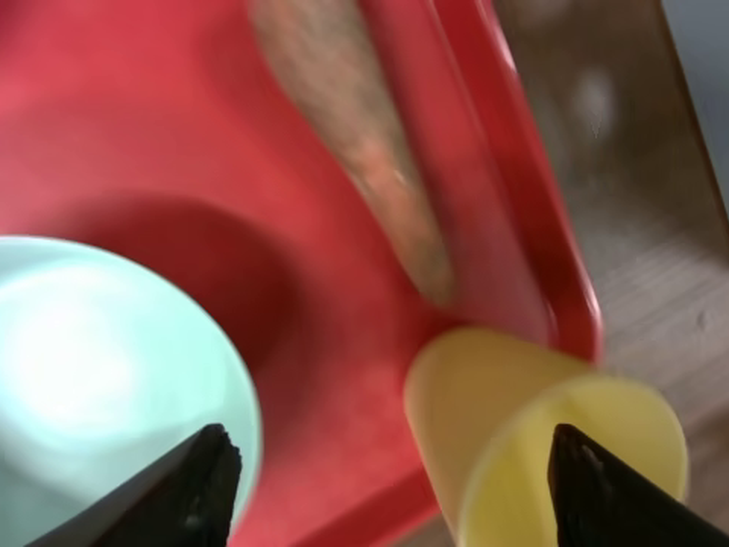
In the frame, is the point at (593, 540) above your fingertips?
No
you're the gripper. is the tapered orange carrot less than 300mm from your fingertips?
Yes
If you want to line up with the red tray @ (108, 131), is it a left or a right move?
Left
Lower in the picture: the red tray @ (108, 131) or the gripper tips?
The gripper tips
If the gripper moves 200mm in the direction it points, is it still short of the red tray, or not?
No
